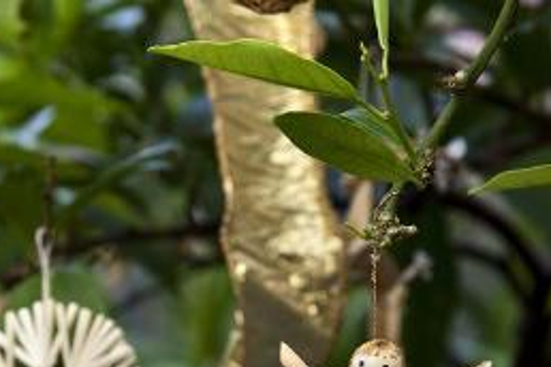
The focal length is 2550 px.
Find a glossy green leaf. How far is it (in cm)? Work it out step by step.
Position in the image: (263, 65)
Edges: (150, 48), (353, 86)
Span in the image = √((353 − 150)² + (86 − 48)²) = 207 px
Actual span ≈ 5.4 cm
Depth = focal length × actual span / span in the image = 2550 × 5.4 / 207 = 66.5 cm
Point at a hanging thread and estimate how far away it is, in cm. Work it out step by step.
Position in the image: (374, 293)
Edges: (374, 248), (374, 338)
Span in the image = 338 − 248 = 90 px
Actual span ≈ 2.4 cm
Depth = focal length × actual span / span in the image = 2550 × 2.4 / 90 = 68.0 cm
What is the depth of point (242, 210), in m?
0.856
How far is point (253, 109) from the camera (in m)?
0.854
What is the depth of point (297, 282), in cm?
85.9
